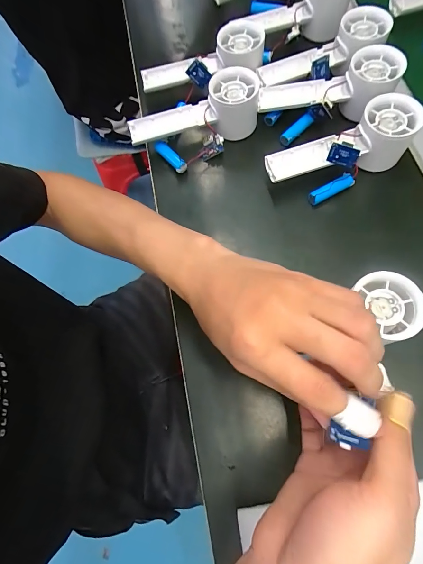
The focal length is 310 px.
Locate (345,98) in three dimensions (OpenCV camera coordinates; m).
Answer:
(0.156, -0.214, 0.358)

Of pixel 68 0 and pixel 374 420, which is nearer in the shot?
pixel 374 420

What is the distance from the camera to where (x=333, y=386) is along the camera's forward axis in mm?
157

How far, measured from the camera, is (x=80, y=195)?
0.308 metres

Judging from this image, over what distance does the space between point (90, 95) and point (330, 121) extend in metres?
0.558

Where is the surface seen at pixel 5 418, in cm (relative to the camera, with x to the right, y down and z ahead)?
(-17.4, 11.6, 26.1)

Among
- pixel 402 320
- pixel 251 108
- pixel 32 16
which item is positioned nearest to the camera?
pixel 402 320

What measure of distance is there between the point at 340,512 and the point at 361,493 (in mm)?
14

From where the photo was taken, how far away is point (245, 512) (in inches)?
9.80

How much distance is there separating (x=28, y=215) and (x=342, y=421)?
0.315m

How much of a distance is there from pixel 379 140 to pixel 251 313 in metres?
0.272

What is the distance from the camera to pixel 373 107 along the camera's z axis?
32.5 cm

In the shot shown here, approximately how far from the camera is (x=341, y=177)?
33.9 cm

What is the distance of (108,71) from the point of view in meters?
0.613

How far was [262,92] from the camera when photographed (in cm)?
38.1

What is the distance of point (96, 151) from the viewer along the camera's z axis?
32.61 inches

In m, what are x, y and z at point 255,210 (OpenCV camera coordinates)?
(0.056, -0.089, 0.386)

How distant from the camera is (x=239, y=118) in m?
0.362

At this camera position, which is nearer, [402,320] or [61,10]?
[402,320]

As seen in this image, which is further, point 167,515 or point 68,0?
point 68,0

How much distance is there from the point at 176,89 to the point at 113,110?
0.352 m

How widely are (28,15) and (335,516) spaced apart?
0.848 metres

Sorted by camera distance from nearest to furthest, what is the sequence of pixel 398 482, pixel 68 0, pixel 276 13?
pixel 398 482
pixel 276 13
pixel 68 0
